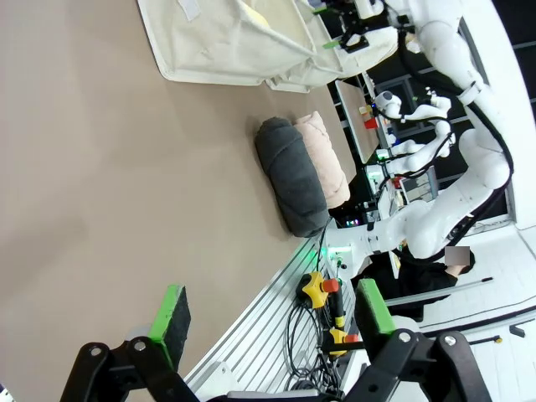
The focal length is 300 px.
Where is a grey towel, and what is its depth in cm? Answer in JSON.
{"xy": [291, 173], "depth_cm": 49.0}
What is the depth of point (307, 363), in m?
0.758
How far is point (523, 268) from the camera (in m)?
2.846
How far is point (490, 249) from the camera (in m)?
3.542
